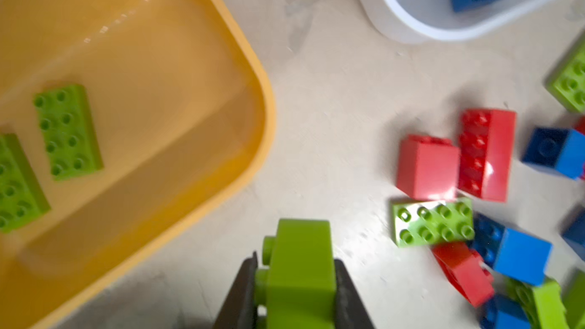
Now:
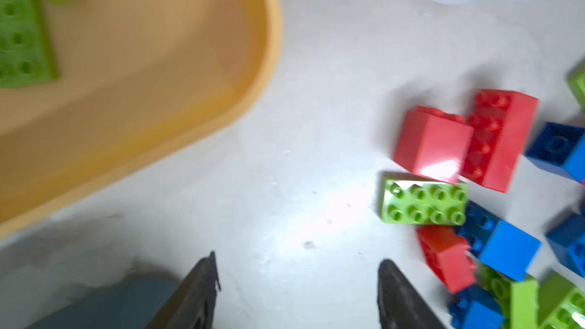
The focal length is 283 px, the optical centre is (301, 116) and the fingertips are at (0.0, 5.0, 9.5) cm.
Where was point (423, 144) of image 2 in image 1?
[418, 170]
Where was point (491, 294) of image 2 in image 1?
[518, 302]
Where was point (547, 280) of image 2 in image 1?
[574, 280]
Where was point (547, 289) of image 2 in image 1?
[575, 289]
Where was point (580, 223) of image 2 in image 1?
out of view
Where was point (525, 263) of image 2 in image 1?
[541, 267]
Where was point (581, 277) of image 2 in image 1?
out of view
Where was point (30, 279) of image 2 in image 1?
out of view
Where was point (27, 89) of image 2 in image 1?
[78, 179]
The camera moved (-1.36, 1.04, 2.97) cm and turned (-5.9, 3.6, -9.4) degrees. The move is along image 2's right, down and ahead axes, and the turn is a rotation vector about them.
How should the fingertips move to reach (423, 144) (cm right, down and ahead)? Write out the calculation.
Same point in image 1: (418, 170)
Lens distortion: small
With the camera's turn undone = (418, 170) rotated by (5.9, -3.6, 9.4) degrees = (388, 156)
Shift in x = 388 − 423 = -35 px
Pixels from centre = 388 − 301 = 87 px
Depth = (focal length × move right − pixels from centre × move ahead) / shift = (283 × (-1.36) − 87 × 2.97) / (-35) = (-384.88 − 258.39) / (-35) = -643.27 / (-35) = 18.4 cm
Right of the camera = (x − centre x) × depth / focal length = (423 − 301) × 18.4 / 283 = 7.9 cm
Down from the camera = (y − centre y) × depth / focal length = (144 − 116) × 18.4 / 283 = 1.8 cm
From the fingertips = (right, down, depth) − fingertips = (7.9, 1.8, 18.4) − (0.0, 5.0, 9.5) = (7.9, -3.2, 8.9) cm
Between the fingers? no
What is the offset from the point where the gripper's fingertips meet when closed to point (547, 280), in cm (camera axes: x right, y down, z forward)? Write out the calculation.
Same point in image 1: (574, 280)
Lens distortion: small
With the camera's turn undone = (574, 280) rotated by (5.9, -3.6, 9.4) degrees = (504, 272)
Shift in x = 504 − 547 = -43 px
Pixels from centre = 504 − 301 = 203 px
Depth = (focal length × move right − pixels from centre × move ahead) / shift = (283 × (-1.36) − 203 × 2.97) / (-43) = (-384.88 − 602.91) / (-43) = -987.79 / (-43) = 23.0 cm
Right of the camera ≈ 20.1 cm
Down from the camera ≈ 12.6 cm
From the fingertips = (right, down, depth) − fingertips = (20.1, 12.6, 23.0) − (0.0, 5.0, 9.5) = (20.1, 7.6, 13.5) cm
Between the fingers? no
